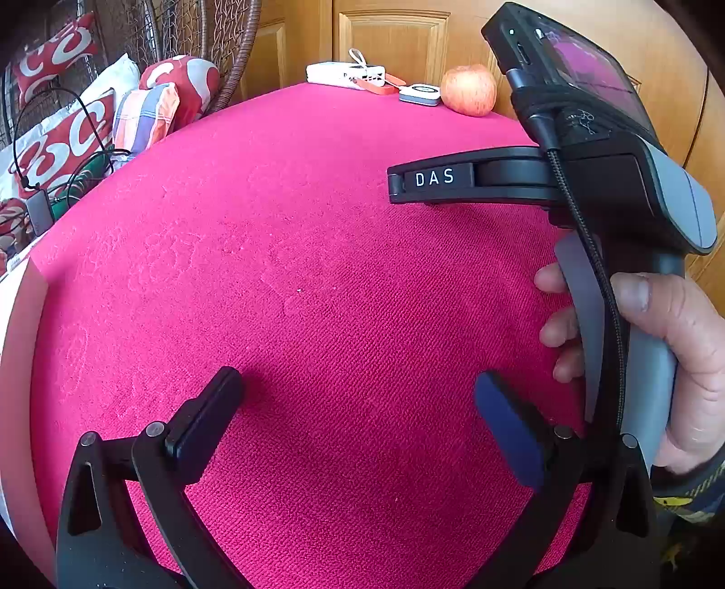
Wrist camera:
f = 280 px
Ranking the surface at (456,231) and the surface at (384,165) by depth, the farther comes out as the surface at (384,165).
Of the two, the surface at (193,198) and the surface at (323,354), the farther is the surface at (193,198).
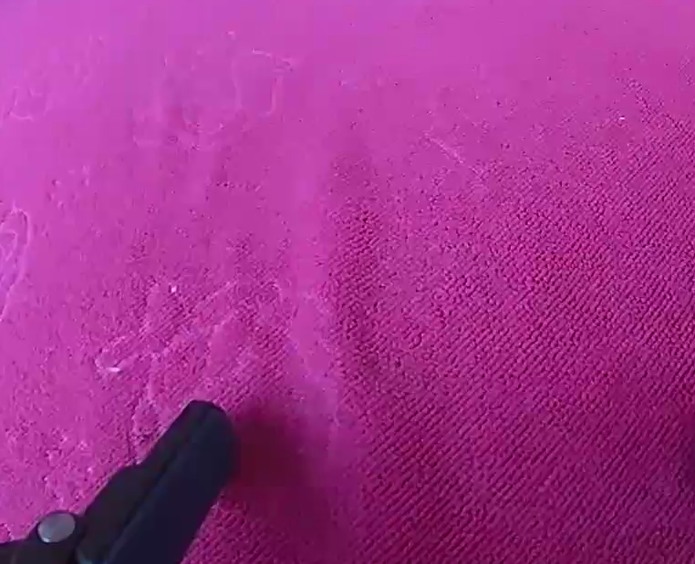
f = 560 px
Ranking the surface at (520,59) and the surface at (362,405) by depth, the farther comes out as the surface at (520,59).
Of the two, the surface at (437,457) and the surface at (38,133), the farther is the surface at (38,133).
